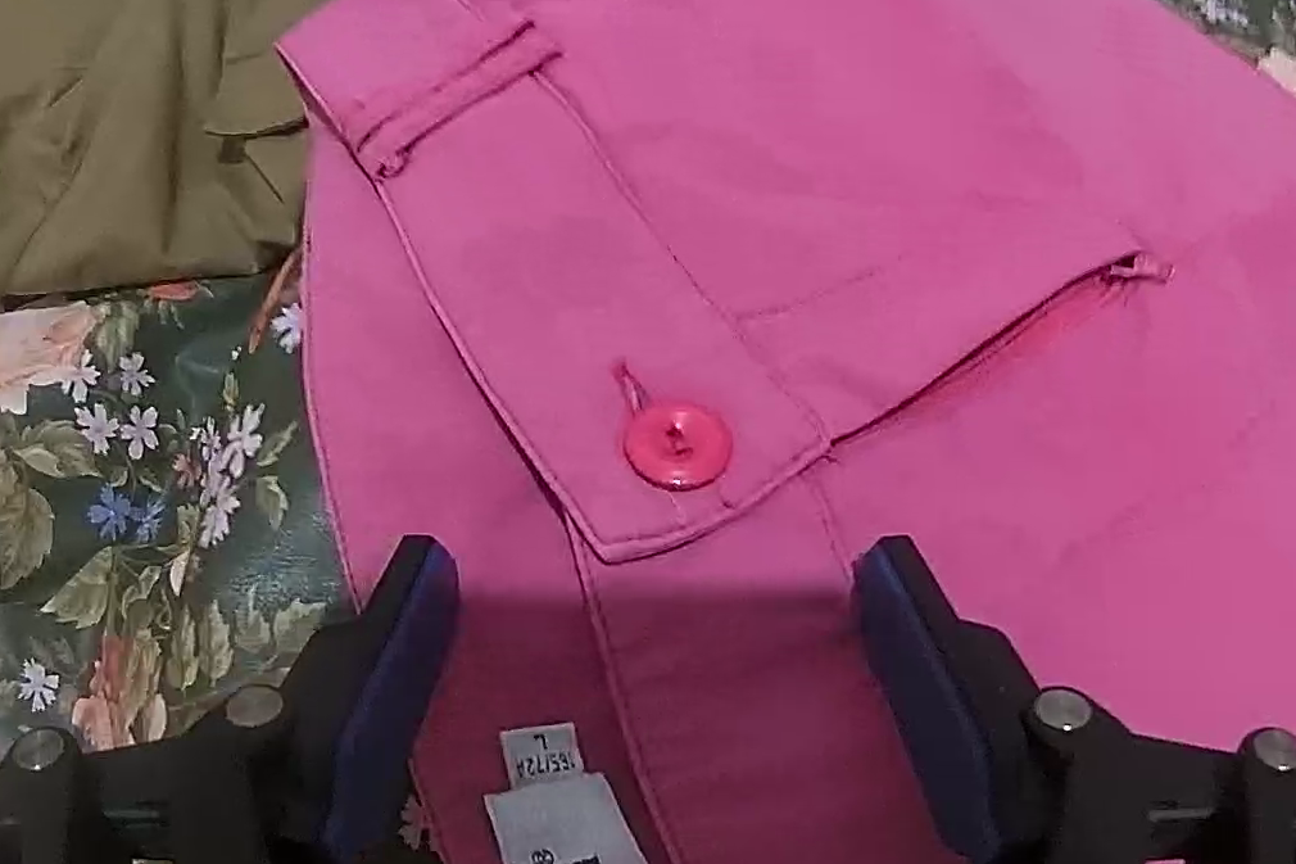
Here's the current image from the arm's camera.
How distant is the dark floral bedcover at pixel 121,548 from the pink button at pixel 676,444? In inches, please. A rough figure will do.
7

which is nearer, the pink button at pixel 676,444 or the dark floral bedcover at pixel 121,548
pink button

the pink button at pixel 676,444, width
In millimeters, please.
17

